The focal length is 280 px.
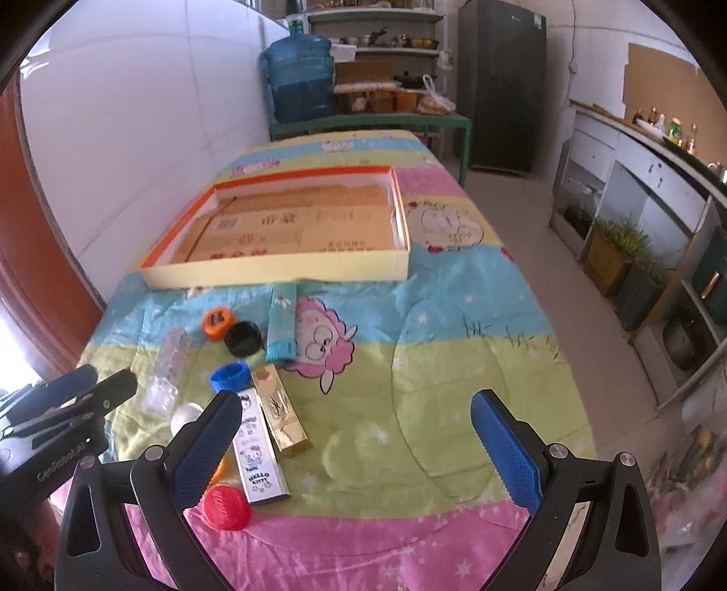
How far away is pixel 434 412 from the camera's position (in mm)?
169

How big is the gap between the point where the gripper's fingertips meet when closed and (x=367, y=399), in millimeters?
54

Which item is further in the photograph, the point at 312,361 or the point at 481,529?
the point at 312,361

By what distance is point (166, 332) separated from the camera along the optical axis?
225 mm

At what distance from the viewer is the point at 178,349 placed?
0.20 metres

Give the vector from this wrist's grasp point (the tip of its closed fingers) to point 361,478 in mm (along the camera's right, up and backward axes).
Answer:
(1, -61, -14)

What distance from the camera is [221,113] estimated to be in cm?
53.7

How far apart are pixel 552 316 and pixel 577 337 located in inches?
5.07

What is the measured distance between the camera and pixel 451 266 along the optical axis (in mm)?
266

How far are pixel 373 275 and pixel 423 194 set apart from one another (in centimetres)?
20.8

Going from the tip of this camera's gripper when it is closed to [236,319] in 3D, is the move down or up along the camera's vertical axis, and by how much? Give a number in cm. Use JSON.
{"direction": "up", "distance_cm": 2.9}

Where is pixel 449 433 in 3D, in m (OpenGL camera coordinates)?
(0.057, -0.077, -0.159)

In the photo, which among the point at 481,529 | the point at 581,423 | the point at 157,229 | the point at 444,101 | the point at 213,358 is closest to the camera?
the point at 481,529

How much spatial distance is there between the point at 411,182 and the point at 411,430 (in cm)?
38.1

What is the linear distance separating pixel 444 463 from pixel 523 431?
0.09 meters

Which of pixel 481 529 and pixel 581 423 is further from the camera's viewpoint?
pixel 581 423

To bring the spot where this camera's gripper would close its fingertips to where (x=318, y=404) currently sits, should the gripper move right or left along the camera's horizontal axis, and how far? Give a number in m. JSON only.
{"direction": "left", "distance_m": 0.028}

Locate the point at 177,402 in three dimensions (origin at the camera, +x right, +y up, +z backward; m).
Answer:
(-0.142, -0.072, -0.178)

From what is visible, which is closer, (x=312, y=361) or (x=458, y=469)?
(x=458, y=469)

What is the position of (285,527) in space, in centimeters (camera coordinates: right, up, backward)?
(-4.2, -12.4, -12.2)

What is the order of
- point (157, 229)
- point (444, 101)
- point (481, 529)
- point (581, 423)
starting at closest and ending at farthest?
point (481, 529) → point (581, 423) → point (157, 229) → point (444, 101)

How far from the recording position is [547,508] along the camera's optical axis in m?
0.04

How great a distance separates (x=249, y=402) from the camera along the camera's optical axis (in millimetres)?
169

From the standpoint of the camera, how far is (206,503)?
0.12m

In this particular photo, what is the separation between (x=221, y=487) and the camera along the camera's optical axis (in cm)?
12.9

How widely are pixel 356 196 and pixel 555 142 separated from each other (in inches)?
85.62

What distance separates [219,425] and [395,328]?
0.514 feet
